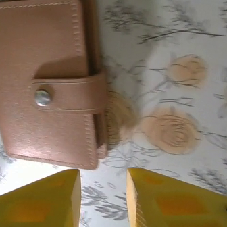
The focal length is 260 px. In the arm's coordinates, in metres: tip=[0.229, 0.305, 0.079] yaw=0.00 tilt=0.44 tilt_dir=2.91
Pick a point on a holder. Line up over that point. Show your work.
Holder: pixel (35, 54)
Going straight down, the gripper lands at: (151, 106)
Gap right in the image ≈ -0.060 m
Gap up in the image ≈ 0.031 m
Image right, in the arm's axes = (cos(yaw), sin(yaw)) = (cos(0.00), sin(0.00)) = (1.000, 0.000)
Image up, in the arm's axes = (-sin(yaw), cos(yaw)) = (0.000, 1.000)
Move = gap right * image right + gap up * image up = -0.060 * (1.000, 0.000) + 0.031 * (0.000, 1.000) = (-0.060, 0.031) m
Goal = tip + move = (0.229, 0.305) + (-0.060, 0.031) = (0.169, 0.336) m
Distance to move = sqrt((-0.060)^2 + 0.031^2) = 0.068 m
Lined up already (within 0.02 m)? 0.068 >= 0.02, so no
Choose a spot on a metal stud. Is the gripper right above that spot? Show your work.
Metal stud: pixel (42, 96)
Going straight down, the gripper lands at: (151, 106)
Gap right in the image ≈ -0.056 m
Gap up in the image ≈ 0.007 m
Image right, in the arm's axes = (cos(yaw), sin(yaw)) = (cos(0.00), sin(0.00)) = (1.000, 0.000)
Image up, in the arm's axes = (-sin(yaw), cos(yaw)) = (0.000, 1.000)
Move = gap right * image right + gap up * image up = -0.056 * (1.000, 0.000) + 0.007 * (0.000, 1.000) = (-0.056, 0.007) m
Goal = tip + move = (0.229, 0.305) + (-0.056, 0.007) = (0.173, 0.312) m
Distance to move = sqrt((-0.056)^2 + 0.007^2) = 0.056 m
Lined up (within 0.02 m)? 0.056 >= 0.02, so no
